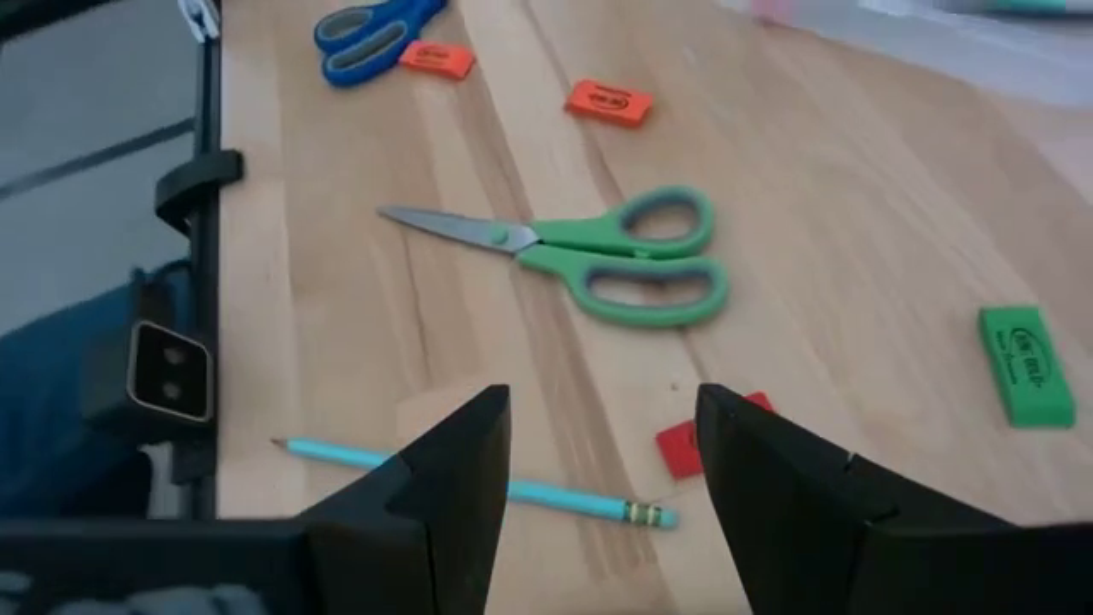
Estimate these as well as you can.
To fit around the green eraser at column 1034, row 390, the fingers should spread 23 mm.
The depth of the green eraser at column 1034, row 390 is 206 mm.
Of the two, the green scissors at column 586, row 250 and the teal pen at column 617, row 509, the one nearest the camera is the teal pen.
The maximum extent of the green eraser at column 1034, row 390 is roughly 47 mm.
